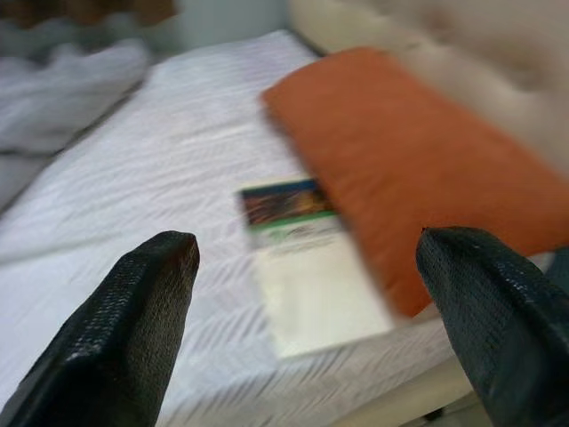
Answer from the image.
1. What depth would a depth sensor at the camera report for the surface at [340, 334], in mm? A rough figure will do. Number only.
402
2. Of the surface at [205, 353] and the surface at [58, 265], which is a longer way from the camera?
surface at [58, 265]
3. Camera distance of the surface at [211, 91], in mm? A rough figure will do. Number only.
830
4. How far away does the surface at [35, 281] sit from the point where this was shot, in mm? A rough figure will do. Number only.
450
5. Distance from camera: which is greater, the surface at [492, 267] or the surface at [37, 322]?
surface at [37, 322]
